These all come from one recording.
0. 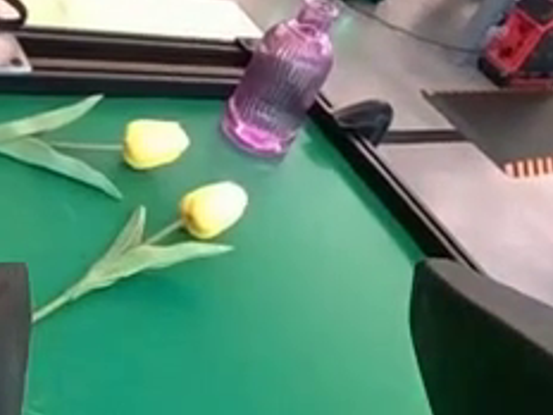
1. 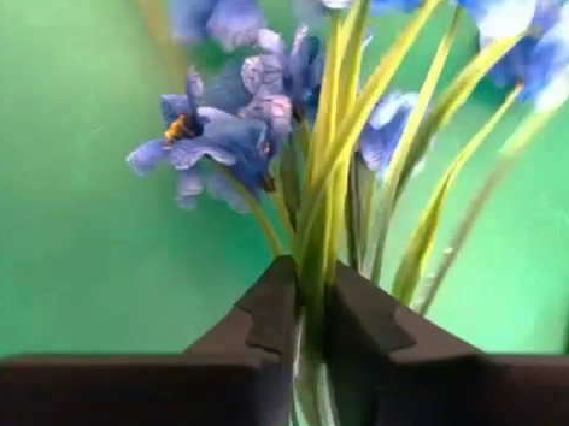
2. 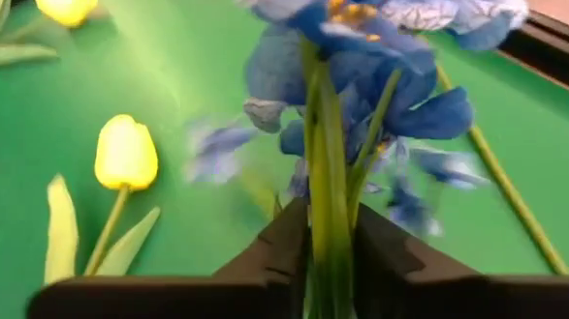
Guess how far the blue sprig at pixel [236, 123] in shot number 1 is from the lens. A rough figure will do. Approximately 0.11 m.
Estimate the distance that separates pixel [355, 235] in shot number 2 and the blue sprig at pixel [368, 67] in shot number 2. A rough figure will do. It's about 0.05 m.
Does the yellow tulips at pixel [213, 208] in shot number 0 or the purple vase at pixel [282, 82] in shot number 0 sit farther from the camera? the purple vase
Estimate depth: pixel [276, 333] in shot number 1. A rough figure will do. Pixel [276, 333] in shot number 1 sits about 0.06 m away.
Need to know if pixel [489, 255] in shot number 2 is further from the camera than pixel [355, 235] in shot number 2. yes
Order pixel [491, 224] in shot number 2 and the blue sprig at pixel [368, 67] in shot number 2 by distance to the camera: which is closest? The blue sprig at pixel [368, 67] in shot number 2.
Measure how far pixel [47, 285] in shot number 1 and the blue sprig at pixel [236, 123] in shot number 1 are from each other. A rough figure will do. About 0.10 m, straight-line.
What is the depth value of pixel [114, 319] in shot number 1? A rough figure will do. The camera is 0.15 m from pixel [114, 319] in shot number 1.
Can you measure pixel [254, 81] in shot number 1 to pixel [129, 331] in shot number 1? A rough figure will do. It comes to 0.10 m.
